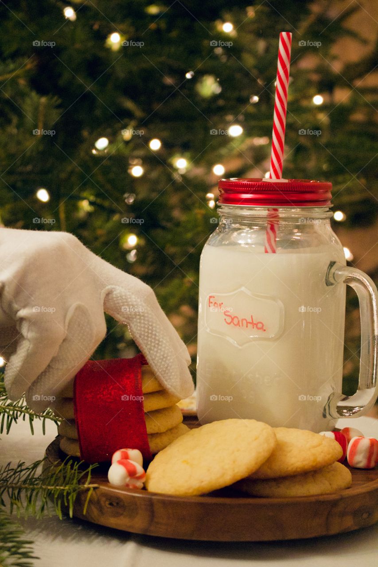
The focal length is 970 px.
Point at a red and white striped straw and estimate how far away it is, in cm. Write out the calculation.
Location: (279, 133)
Edge pixels: (270, 253), (286, 32)
Span in the image = sqrt((286 - 270)^2 + (253 - 32)^2) = 222 px
True span ≈ 14.5 cm
Depth = focal length * true span / span in the image = 970 * 14.5 / 222 = 63.4 cm
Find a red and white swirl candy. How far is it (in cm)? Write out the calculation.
Location: (126, 470)
Edge pixels: (121, 449), (130, 487)
Span in the image = sqrt((130 - 121)^2 + (487 - 449)^2) = 39 px
True span ≈ 2.1 cm
Depth = focal length * true span / span in the image = 970 * 2.1 / 39 = 52.2 cm
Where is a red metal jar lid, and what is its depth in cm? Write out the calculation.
Location: (274, 192)
Edge pixels: (219, 191), (330, 193)
Span in the image = sqrt((330 - 219)^2 + (193 - 191)^2) = 111 px
True span ≈ 6.9 cm
Depth = focal length * true span / span in the image = 970 * 6.9 / 111 = 60.3 cm
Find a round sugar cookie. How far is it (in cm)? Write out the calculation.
Location: (210, 457)
Edge pixels: (146, 482), (273, 433)
Span in the image = sqrt((273 - 146)^2 + (482 - 433)^2) = 136 px
True span ≈ 7.3 cm
Depth = focal length * true span / span in the image = 970 * 7.3 / 136 = 52.1 cm
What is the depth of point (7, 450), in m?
0.64
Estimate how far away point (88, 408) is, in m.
0.56
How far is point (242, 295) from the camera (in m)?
0.61
